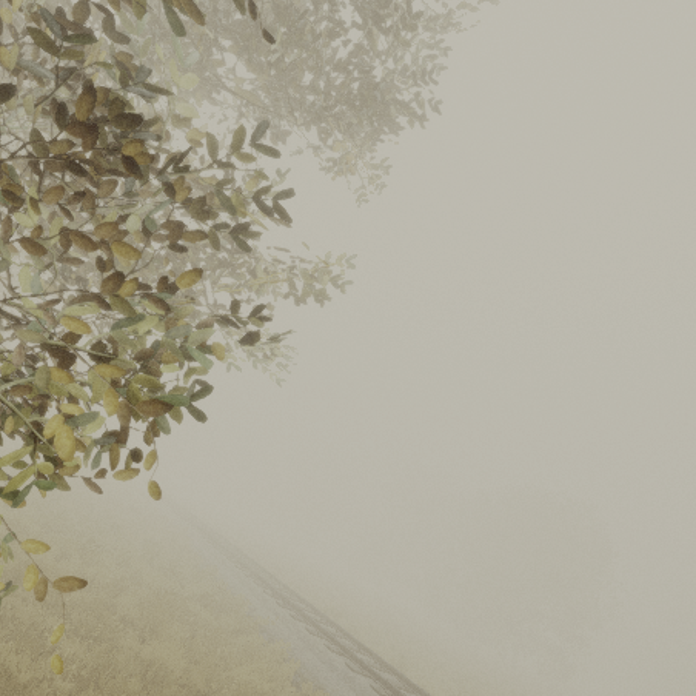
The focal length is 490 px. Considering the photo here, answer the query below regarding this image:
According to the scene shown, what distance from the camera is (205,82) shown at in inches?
313

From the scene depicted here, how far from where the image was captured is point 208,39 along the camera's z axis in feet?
23.8

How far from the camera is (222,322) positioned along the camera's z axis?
12.3 feet

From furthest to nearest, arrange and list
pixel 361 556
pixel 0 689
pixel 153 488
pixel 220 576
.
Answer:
1. pixel 361 556
2. pixel 220 576
3. pixel 0 689
4. pixel 153 488

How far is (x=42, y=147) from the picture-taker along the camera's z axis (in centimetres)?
291

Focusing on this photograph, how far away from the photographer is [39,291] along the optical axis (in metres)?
3.02

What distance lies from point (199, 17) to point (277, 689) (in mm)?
9651

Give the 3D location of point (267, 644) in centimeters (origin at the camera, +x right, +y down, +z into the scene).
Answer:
(-190, 702, 1109)

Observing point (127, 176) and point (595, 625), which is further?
point (595, 625)

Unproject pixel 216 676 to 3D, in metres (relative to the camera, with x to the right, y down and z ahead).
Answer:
(-2.11, 5.30, 7.53)

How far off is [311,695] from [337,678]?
2559 millimetres

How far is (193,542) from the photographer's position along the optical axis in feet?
74.2

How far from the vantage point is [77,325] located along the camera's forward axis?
2665mm

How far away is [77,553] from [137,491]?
25581 millimetres

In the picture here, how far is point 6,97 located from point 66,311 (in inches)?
42.0

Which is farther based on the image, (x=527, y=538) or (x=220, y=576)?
(x=527, y=538)

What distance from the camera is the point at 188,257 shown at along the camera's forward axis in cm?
750

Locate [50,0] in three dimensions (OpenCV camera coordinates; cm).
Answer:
(-368, -425, 660)

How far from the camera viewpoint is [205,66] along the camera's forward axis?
7709mm

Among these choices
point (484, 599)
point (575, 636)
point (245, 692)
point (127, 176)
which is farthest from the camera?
point (484, 599)

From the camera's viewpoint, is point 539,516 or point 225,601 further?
point 539,516
